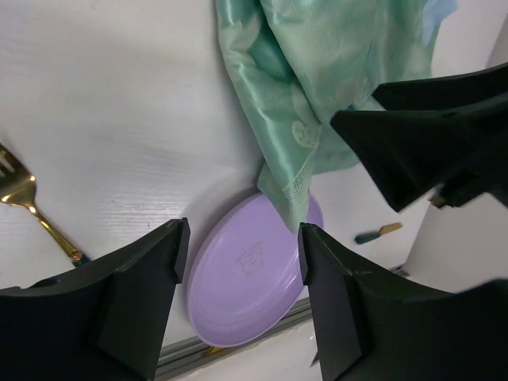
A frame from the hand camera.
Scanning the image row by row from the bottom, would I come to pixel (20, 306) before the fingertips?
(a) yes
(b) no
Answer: (a) yes
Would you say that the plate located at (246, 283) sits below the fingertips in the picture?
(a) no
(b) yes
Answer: (b) yes
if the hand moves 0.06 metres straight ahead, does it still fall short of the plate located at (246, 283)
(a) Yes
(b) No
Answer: (a) Yes
